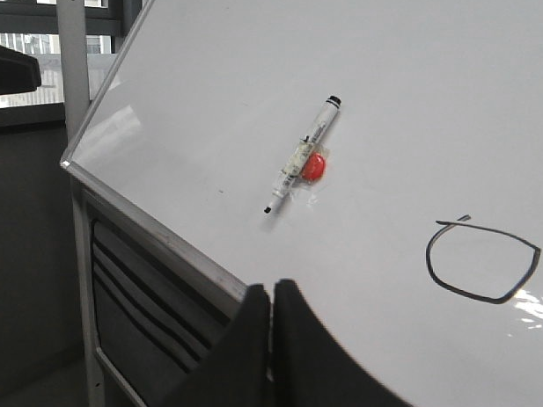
> What is the distance between the camera and the spot at (281, 184)? Reply in plain English.
Looking through the camera, the spot at (281, 184) is about 17.5 inches away.
> how far away is the spot at (470, 251) from the camera in this shot
Reply in plain English.
The camera sees the spot at (470, 251) at a depth of 13.6 inches.
> Not the pixel distance, the real one: how far is the spot at (4, 214) from the spot at (24, 308)? Reply in plain English.
Measured point to point, the spot at (4, 214) and the spot at (24, 308) are 11.0 inches apart.
